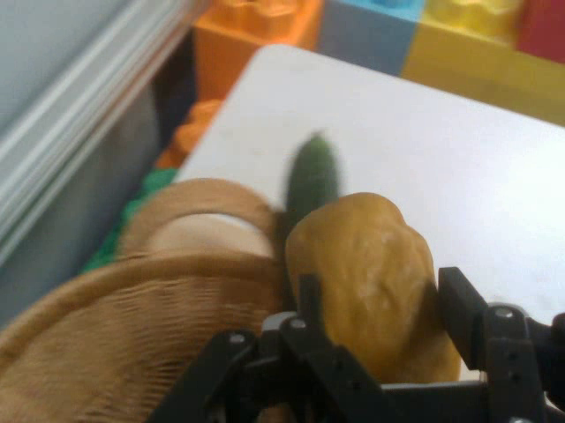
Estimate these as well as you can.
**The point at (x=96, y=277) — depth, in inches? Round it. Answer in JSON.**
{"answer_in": 13}

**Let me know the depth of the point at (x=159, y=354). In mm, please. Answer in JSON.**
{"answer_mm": 375}

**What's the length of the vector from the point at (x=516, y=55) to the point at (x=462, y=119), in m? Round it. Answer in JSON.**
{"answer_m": 0.42}

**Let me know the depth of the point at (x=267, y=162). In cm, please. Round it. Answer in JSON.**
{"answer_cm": 49}

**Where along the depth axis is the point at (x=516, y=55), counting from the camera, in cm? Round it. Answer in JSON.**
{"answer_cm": 89}

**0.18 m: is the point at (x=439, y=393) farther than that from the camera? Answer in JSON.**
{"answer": false}

